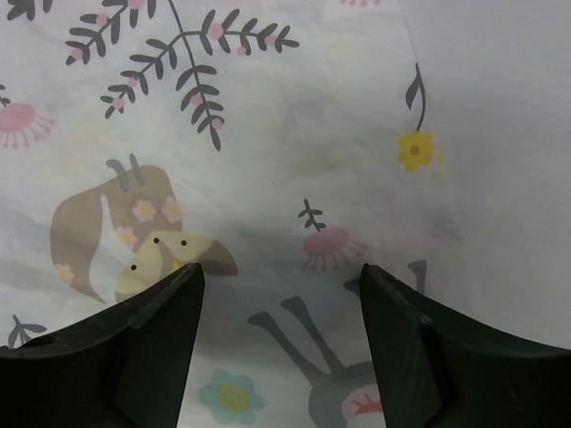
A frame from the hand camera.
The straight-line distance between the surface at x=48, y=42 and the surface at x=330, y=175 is 11.6 centimetres.
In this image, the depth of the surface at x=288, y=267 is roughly 15.1 centimetres.
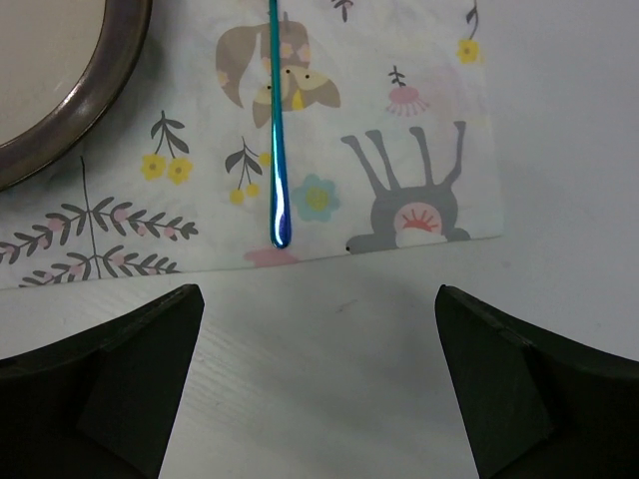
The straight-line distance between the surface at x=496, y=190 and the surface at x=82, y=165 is 23.1 centimetres.
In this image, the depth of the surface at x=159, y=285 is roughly 21.4 centimetres.
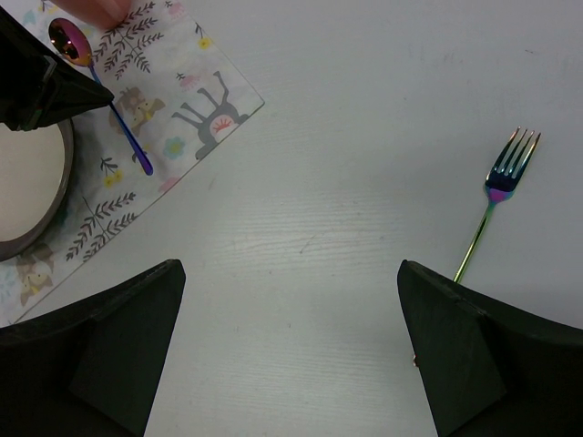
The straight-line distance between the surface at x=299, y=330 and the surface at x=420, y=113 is 22.5 centimetres.
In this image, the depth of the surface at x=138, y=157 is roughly 38.0 centimetres.
